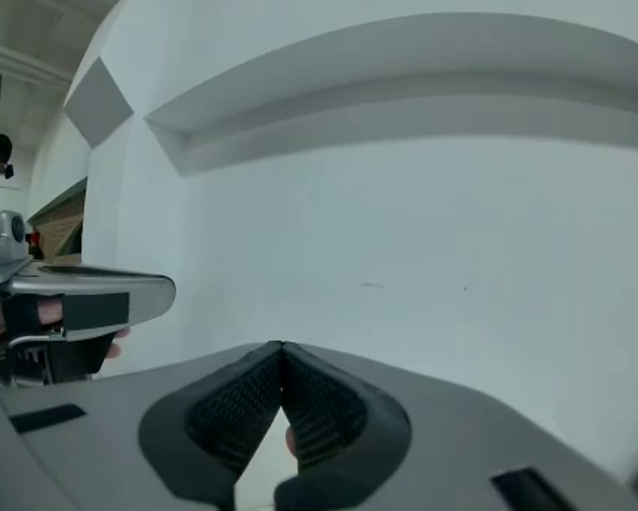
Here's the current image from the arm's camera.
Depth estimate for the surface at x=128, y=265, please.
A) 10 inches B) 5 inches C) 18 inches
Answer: C) 18 inches
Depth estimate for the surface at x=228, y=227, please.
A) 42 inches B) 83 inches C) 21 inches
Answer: C) 21 inches
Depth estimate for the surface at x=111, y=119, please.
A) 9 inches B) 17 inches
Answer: B) 17 inches
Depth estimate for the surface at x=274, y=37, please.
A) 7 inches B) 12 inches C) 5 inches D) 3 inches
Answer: B) 12 inches
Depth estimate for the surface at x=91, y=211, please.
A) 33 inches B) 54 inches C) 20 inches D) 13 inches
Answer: C) 20 inches
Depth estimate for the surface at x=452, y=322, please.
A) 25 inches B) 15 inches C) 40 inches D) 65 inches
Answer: B) 15 inches
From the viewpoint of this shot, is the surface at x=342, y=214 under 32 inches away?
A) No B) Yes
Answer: B) Yes
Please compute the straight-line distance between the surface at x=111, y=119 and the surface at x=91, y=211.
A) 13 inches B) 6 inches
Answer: A) 13 inches
